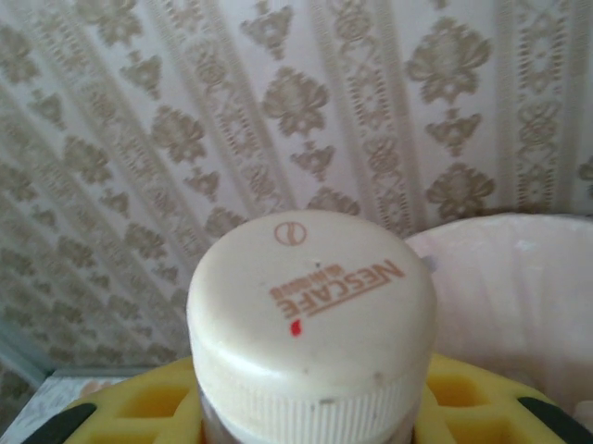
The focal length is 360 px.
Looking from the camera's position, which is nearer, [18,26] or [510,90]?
[510,90]

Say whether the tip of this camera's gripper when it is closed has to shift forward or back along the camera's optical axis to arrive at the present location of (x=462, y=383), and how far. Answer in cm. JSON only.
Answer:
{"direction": "back", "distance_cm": 2.4}

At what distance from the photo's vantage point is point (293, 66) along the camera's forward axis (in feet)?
1.100

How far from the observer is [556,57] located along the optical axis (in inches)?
11.49

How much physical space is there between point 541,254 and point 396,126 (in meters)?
0.177

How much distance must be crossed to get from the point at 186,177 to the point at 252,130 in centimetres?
11.1

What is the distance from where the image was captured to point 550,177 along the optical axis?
0.352 metres

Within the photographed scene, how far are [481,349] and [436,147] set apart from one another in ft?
0.751

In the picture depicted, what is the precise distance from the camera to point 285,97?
35.4cm

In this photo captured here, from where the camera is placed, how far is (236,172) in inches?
16.52

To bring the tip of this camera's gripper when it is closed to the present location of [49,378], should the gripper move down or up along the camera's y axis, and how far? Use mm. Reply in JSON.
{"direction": "down", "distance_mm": 314}

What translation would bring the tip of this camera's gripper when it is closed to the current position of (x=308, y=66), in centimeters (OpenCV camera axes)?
(0.7, -17.9, 23.9)

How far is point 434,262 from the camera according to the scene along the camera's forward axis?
356 mm

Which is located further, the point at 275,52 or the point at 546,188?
the point at 546,188

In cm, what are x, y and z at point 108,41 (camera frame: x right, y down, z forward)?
(-18.8, -17.8, 35.2)

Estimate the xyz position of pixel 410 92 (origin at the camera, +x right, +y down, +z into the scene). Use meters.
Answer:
(0.102, -0.118, 0.330)

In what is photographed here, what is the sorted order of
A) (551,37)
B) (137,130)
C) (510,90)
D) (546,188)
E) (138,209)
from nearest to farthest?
(551,37) → (510,90) → (546,188) → (137,130) → (138,209)

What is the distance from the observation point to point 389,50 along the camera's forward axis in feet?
1.023

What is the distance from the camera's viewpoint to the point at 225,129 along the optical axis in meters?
0.388

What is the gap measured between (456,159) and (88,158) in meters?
0.431

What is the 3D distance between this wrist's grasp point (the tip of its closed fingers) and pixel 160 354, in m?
0.724

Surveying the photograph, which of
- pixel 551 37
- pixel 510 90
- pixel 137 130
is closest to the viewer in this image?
pixel 551 37

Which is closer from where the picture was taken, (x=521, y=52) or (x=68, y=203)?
(x=521, y=52)

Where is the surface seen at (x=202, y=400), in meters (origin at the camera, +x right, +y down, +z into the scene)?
(-0.017, 0.031, 0.062)

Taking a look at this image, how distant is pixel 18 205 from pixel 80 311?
244mm

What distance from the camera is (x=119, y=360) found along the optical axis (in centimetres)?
77.0

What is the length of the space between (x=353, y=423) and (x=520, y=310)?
393mm
